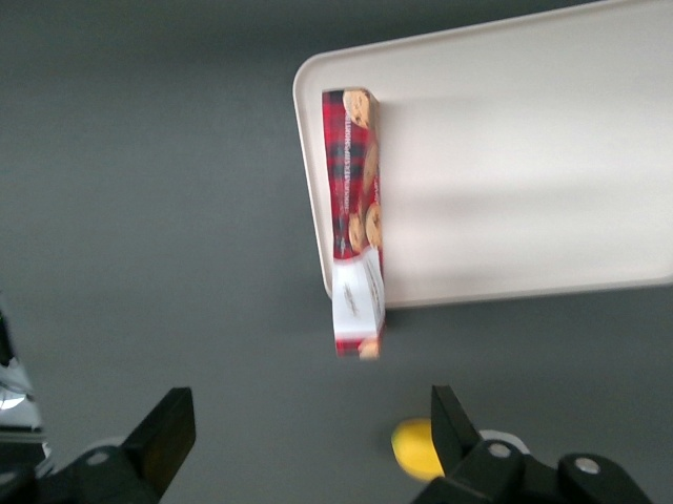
The distance of the yellow lemon at column 414, row 446 from the cream-white tray at column 526, row 158 is about three hundred sixteen millimetres.
From the viewpoint of this photo, the spot at column 305, row 223 is four hundred eight millimetres away.
The scene depth at the red cookie box at column 353, row 215 is three hundred twenty-three millimetres.
The vector from the spot at column 416, row 276 to the red cookie box at column 353, row 215 has a length of one hundred twenty-one millimetres.
From the spot at column 202, row 453 to the spot at column 153, row 21 it is four hundred eighty millimetres.
